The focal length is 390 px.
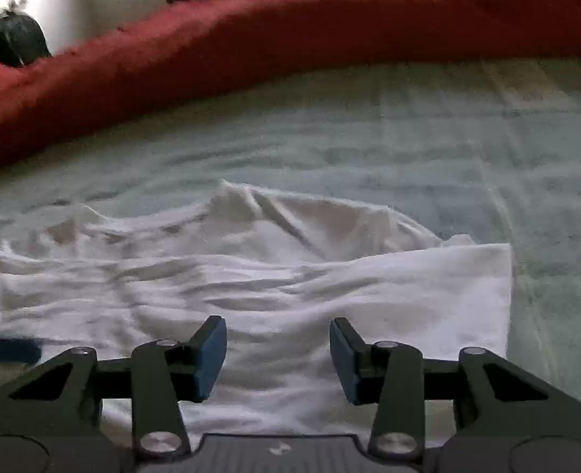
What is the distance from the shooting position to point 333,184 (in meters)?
0.284

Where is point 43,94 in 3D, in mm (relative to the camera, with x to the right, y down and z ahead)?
(-412, -238, 544)

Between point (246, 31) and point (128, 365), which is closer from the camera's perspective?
point (128, 365)

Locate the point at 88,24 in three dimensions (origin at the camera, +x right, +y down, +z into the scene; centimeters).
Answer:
(-123.1, -129.8, 197.5)

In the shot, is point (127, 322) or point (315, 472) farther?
point (127, 322)

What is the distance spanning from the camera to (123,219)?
1.009 feet

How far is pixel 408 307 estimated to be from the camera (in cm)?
17.5

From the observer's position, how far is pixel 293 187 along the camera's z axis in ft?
0.953

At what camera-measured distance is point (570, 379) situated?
0.450 feet

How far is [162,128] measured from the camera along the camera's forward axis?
0.460m

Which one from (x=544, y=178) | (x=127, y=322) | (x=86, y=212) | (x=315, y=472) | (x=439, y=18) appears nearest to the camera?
(x=315, y=472)

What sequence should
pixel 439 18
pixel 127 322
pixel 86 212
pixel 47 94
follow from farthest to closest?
pixel 47 94, pixel 439 18, pixel 86 212, pixel 127 322

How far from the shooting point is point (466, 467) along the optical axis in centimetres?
4.8

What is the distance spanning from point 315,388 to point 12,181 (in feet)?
1.921

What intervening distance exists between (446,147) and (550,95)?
0.163 meters

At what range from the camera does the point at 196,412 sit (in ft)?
0.509

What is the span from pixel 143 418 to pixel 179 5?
99.2 cm

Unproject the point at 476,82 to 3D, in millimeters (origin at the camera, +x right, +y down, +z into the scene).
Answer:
(198, -162, 370)

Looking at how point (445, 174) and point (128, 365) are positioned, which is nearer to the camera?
point (128, 365)

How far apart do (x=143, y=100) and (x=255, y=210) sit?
1.144 ft

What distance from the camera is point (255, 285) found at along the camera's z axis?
0.207 metres

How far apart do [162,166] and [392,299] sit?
0.276 m

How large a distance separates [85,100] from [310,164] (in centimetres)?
41.0
